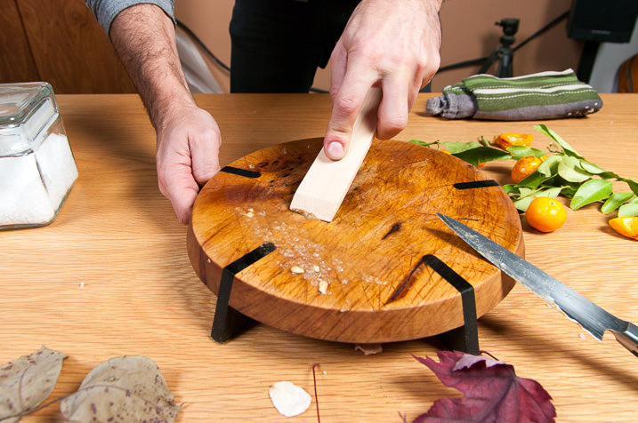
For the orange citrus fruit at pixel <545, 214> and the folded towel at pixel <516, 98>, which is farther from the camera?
the folded towel
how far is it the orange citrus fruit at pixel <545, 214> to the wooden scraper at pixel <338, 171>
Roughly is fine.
22 centimetres
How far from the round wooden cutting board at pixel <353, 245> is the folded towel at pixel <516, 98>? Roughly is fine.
50 centimetres
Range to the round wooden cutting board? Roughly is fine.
49 centimetres
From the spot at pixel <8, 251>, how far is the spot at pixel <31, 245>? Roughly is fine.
2 centimetres
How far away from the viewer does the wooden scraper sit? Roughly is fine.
55 centimetres
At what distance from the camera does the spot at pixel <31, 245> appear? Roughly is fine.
60 centimetres
